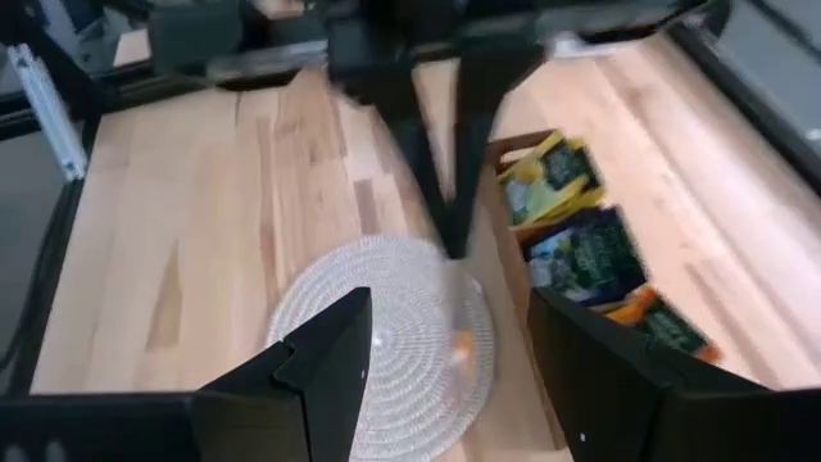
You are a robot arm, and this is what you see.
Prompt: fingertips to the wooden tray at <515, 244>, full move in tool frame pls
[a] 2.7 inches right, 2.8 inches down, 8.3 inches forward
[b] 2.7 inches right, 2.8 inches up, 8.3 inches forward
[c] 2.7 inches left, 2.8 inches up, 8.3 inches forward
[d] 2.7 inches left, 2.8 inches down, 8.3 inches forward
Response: a

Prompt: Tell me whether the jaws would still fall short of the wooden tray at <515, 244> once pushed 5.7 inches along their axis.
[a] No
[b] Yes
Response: b

